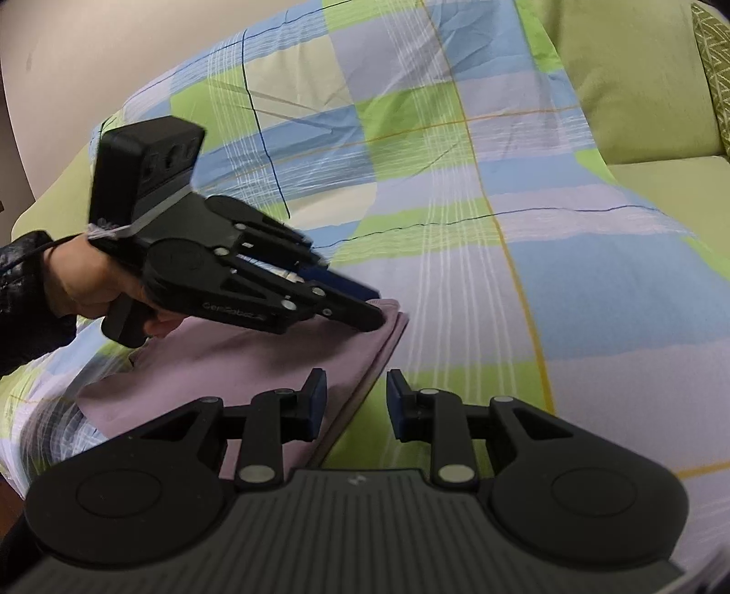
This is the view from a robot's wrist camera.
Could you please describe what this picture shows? A hand holding a black gripper device grasps a folded cloth lying on a checked sheet, with the black jaws of another gripper in the foreground.
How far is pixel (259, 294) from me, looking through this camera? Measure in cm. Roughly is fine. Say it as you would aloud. eighteen centimetres
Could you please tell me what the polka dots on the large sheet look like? The sheet has checks, not polka dots.
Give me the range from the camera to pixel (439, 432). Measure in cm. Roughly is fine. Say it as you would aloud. eight centimetres
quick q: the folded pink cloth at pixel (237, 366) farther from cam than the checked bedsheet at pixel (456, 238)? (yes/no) no
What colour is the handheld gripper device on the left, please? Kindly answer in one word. Black
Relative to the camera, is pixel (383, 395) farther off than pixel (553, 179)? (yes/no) no
